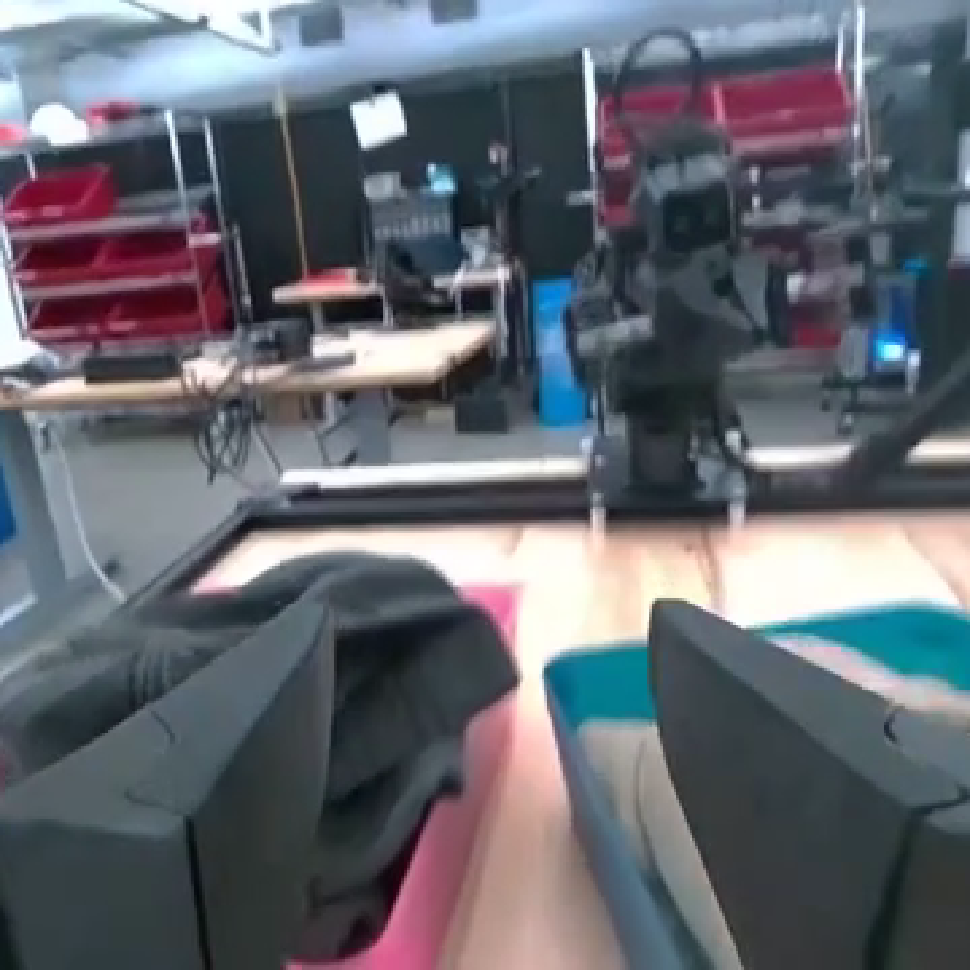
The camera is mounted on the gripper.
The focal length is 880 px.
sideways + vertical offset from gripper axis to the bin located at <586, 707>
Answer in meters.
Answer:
You'd move 0.061m to the right and 0.159m down.
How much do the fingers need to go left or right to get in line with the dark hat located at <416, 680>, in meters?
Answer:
About 0.011m to the left, I think.
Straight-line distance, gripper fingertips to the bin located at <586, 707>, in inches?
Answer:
Estimated at 11.1in.
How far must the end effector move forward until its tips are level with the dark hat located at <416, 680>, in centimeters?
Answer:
Something like 16.3cm.
